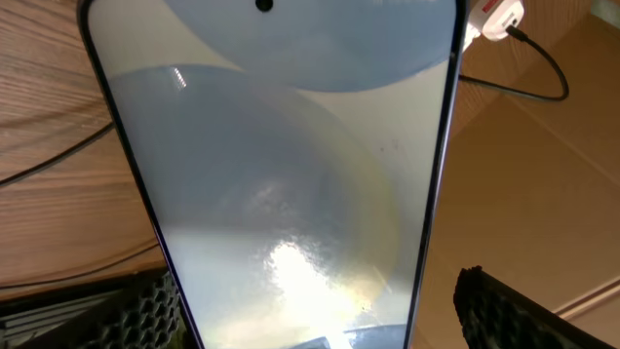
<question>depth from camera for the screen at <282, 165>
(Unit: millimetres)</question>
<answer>75</answer>
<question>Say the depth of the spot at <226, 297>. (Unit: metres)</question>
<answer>0.097</answer>
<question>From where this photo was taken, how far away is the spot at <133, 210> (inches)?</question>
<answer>13.5</answer>
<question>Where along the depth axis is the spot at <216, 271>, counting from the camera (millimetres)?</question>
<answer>92</answer>
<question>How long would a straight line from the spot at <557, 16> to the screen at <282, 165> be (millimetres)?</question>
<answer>756</answer>
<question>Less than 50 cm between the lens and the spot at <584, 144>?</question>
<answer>No.</answer>
